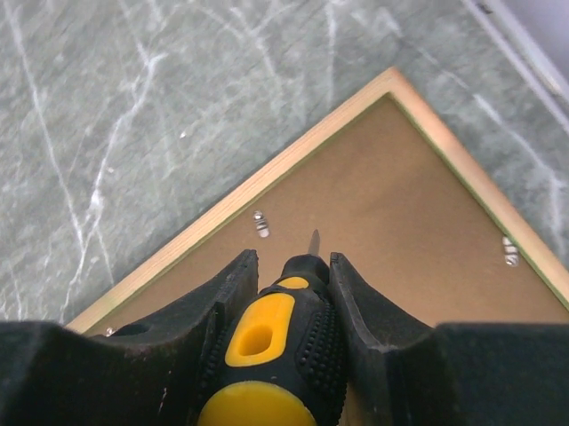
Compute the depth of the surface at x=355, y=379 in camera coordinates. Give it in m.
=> Maybe 0.078 m.
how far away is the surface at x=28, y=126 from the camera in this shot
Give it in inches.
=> The camera is 15.2 in from the surface at x=28, y=126.
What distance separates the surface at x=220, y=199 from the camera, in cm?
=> Roughly 34.6 cm.
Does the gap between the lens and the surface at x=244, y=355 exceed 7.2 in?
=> No
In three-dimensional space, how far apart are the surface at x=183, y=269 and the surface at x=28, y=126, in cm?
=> The distance is about 21.4 cm.
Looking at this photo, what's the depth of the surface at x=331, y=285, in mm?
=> Maybe 123 mm.
